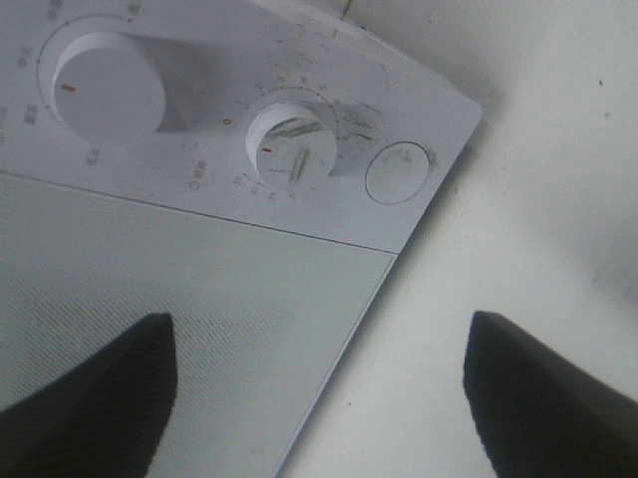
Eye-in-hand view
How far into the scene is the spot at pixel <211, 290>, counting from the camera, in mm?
253
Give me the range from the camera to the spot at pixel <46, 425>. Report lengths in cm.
7.2
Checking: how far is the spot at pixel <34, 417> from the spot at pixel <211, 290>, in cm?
18.0
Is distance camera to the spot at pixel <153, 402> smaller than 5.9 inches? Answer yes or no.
Yes
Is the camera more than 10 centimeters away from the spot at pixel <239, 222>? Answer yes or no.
Yes
